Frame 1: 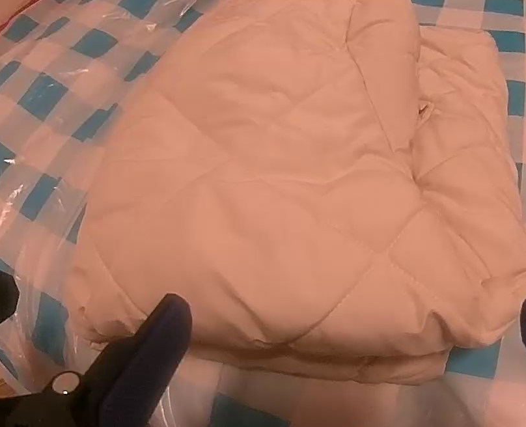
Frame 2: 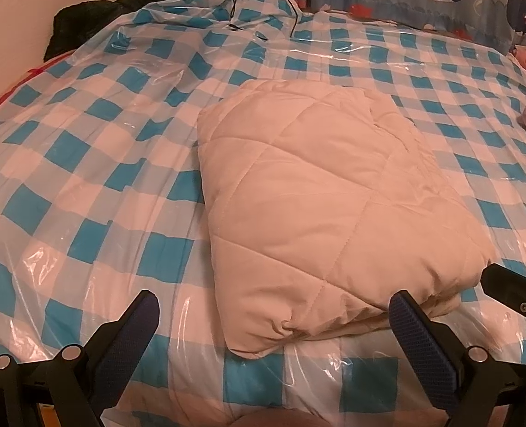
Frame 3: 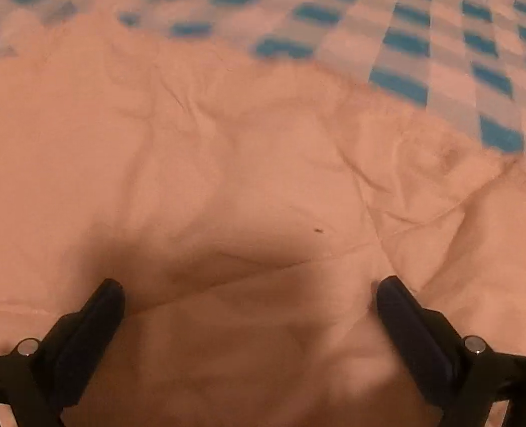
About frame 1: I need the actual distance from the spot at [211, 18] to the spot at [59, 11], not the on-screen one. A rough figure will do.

45 centimetres

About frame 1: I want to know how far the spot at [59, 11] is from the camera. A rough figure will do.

58 centimetres

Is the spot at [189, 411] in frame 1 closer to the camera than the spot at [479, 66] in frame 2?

yes

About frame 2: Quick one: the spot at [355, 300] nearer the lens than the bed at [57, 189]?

yes

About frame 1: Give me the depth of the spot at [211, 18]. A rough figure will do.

32 centimetres

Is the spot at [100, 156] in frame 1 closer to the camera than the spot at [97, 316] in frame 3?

no

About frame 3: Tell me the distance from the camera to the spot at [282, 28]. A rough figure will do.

28 centimetres

